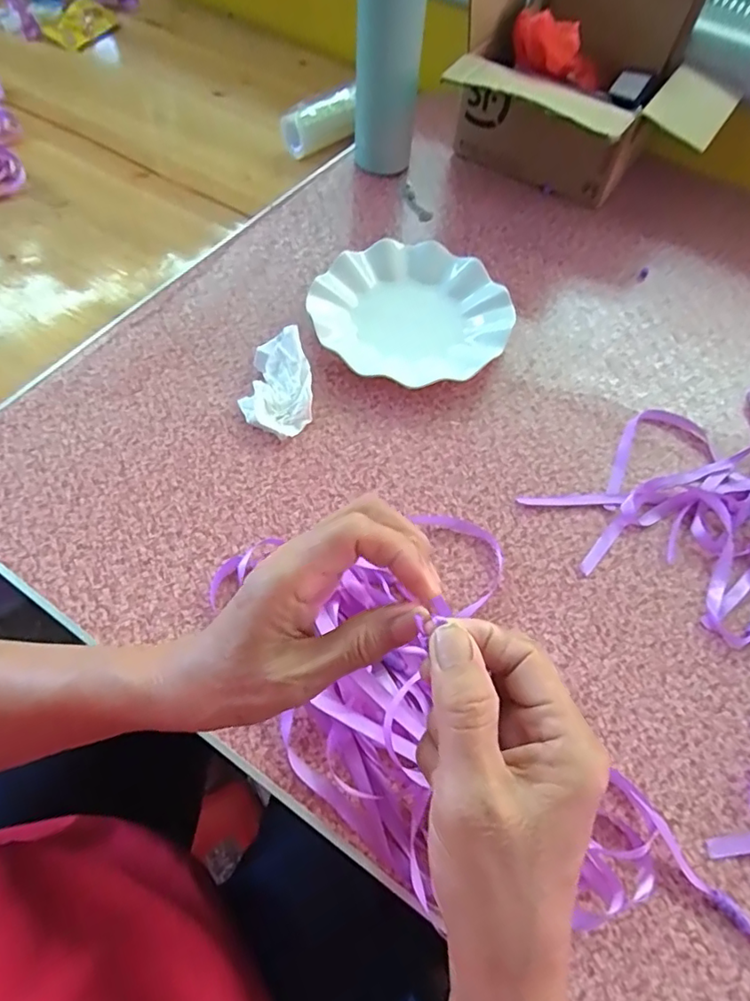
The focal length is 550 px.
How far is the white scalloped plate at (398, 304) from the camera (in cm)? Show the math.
Opposite edges: (306, 312), (515, 312)
Actual size ≈ 20.1 cm
Apparent size = 515 − 306 = 209 px
Distance from the camera = focal length × actual size / apparent size = 550 × 20.1 / 209 = 52.9 cm
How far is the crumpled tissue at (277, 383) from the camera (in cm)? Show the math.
Opposite edges: (285, 326), (285, 438)
Actual size ≈ 9.7 cm
Apparent size = 438 − 326 = 112 px
Distance from the camera = focal length × actual size / apparent size = 550 × 9.7 / 112 = 47.6 cm
